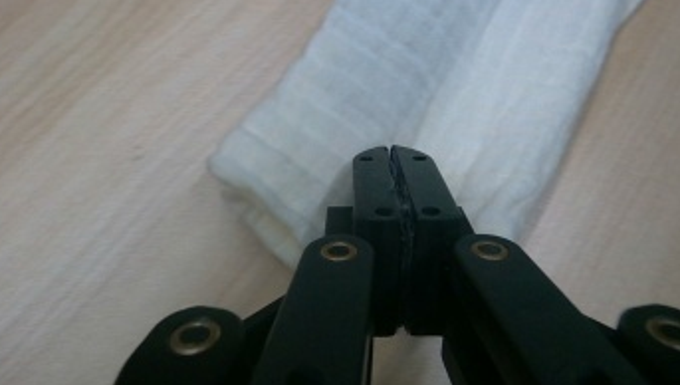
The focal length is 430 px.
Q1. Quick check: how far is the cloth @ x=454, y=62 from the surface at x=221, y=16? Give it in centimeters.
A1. 7.1cm.

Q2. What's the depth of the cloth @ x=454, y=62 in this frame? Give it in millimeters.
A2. 128mm.

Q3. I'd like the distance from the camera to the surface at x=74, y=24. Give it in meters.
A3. 0.128m.

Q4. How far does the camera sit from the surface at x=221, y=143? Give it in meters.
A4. 0.119m.

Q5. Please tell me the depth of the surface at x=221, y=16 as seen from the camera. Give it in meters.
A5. 0.130m.

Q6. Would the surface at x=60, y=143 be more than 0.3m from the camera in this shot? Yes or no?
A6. No.

